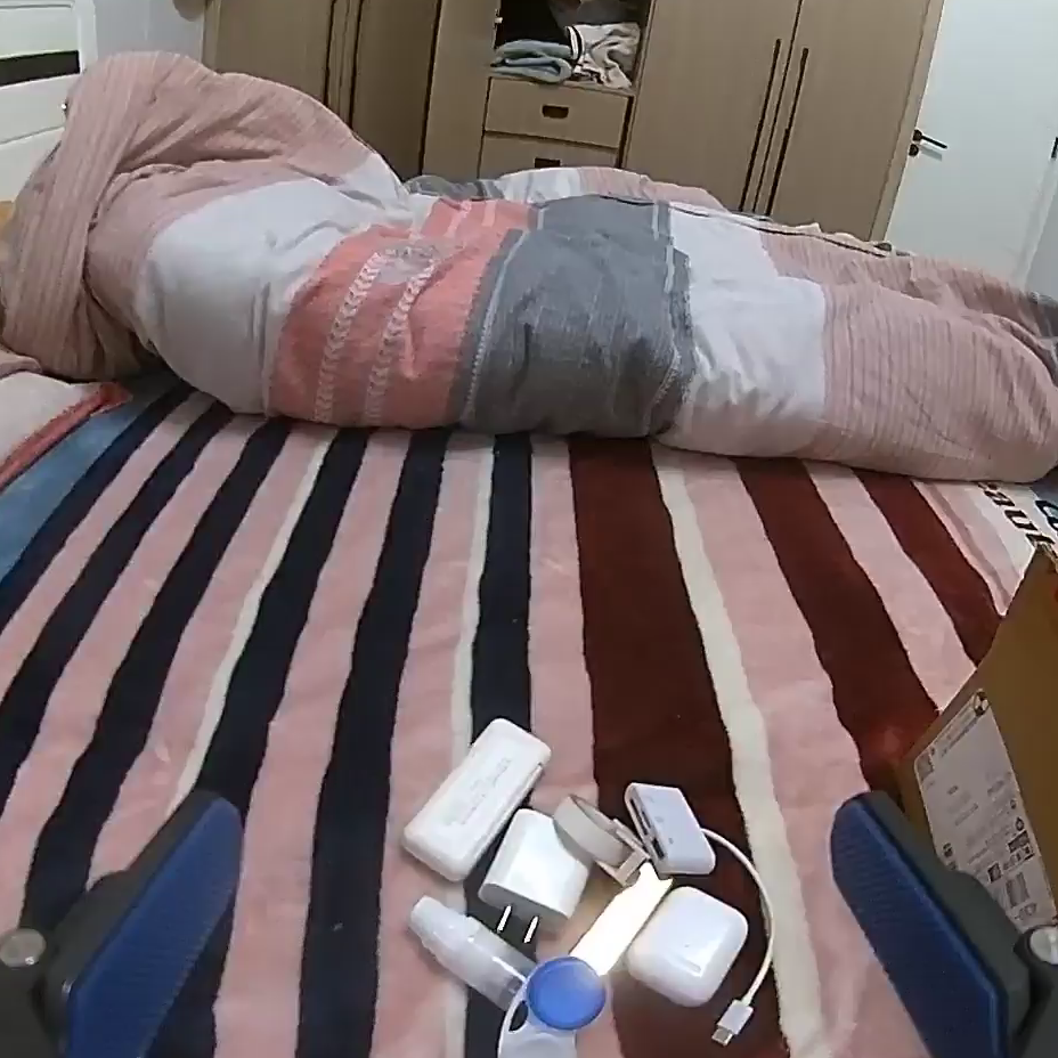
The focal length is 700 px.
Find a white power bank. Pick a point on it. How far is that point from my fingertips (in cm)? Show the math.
Where the fingertips would meet: pixel (536, 775), depth ≈ 13.1 cm
White power bank: pixel (480, 796), depth ≈ 31.9 cm
Ahead = object depth - fingertip depth = 31.9 - 13.1 = 18.8 cm
Right of the fingertips ≈ -2.7 cm
Down from the fingertips ≈ 6.1 cm
Straight-line distance = sqrt(ahead^2 + right^2 + down^2) = sqrt(18.8^2 + (-2.7)^2 + 6.1^2) = 19.9 cm
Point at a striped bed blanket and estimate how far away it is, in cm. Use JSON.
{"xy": [284, 616], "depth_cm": 41.0}
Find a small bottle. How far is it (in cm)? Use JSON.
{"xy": [468, 950], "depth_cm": 26.2}
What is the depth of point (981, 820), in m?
0.271
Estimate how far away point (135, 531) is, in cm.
45.0
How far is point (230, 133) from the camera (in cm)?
67.2
